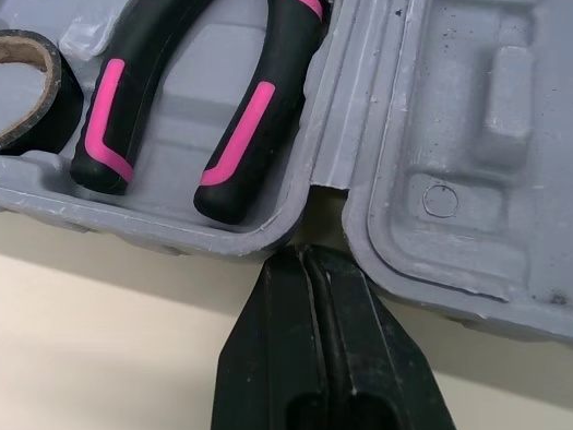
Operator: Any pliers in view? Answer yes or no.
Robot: yes
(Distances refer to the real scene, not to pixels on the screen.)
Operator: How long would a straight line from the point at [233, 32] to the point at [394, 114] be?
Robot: roughly 2.1 in
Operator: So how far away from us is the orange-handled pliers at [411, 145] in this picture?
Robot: I can't spot any orange-handled pliers.
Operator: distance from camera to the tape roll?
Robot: Maybe 4.3 in.
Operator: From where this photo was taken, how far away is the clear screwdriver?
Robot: The camera can't see the clear screwdriver from here.
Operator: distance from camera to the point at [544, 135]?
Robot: Estimated at 3.8 in.
